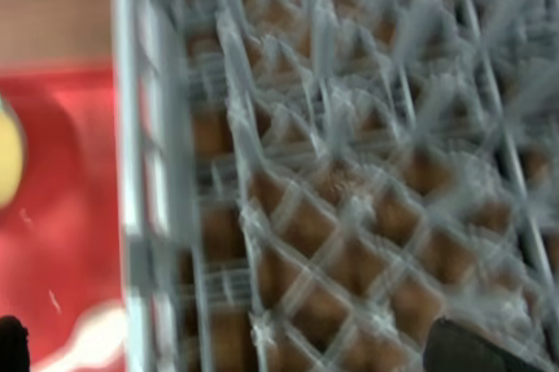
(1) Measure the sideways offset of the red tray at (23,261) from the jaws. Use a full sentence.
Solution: With respect to the gripper tips, the lateral displacement of the red tray at (23,261) is 15.7 cm left.
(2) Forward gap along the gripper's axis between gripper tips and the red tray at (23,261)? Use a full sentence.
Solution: The fingertips would draw level with the red tray at (23,261) after a forward move of 19.6 cm.
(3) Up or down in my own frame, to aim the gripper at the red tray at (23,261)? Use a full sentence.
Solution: To aim directly at the red tray at (23,261), the end effector must shift, in its own frame, down.
